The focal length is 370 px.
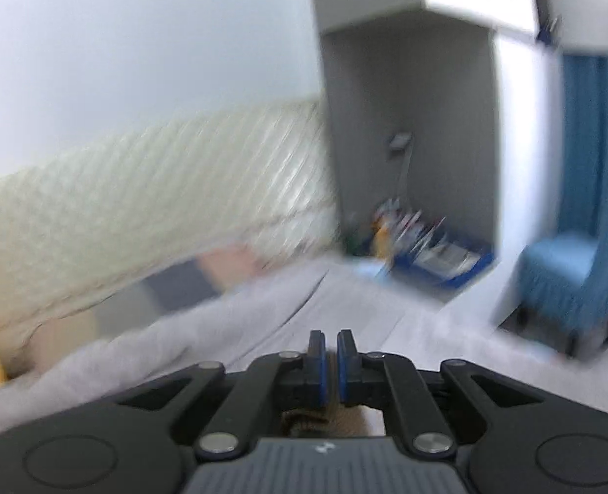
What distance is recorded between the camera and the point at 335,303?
85.6 cm

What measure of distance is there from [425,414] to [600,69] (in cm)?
210.7

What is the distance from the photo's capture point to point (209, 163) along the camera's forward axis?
1.052 metres

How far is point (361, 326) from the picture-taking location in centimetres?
76.8

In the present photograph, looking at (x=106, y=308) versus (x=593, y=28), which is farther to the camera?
(x=593, y=28)

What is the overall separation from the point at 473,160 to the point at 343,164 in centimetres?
50.6

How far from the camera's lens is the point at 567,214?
1.578 m

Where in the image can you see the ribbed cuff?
[316,418]

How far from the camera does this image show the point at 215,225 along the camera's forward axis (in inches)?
43.08

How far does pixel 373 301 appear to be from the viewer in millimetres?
827

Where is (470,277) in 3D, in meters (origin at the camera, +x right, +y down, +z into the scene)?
(0.568, 0.102, 1.151)

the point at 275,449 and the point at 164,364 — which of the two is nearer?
the point at 275,449

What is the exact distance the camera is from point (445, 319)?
732 mm

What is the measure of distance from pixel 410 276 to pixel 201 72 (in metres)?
0.974

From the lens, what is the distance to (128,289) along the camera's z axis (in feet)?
2.864

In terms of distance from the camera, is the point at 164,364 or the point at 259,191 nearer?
the point at 164,364

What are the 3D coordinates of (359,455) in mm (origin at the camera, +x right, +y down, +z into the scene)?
(9, 34, 52)

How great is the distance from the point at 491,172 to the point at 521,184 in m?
0.201
